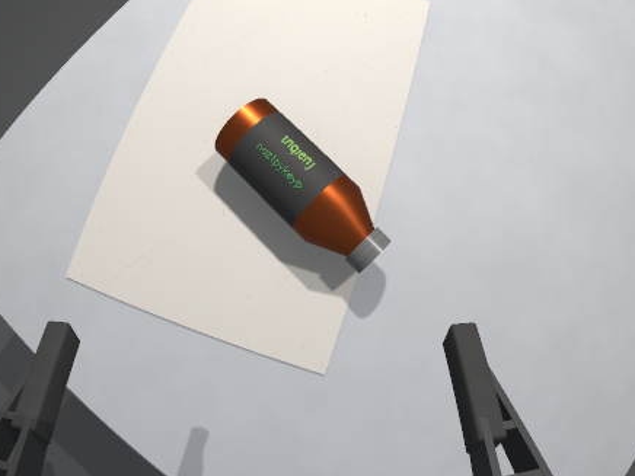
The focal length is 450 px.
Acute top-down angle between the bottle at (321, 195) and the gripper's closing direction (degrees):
46 degrees
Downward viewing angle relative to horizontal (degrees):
79 degrees
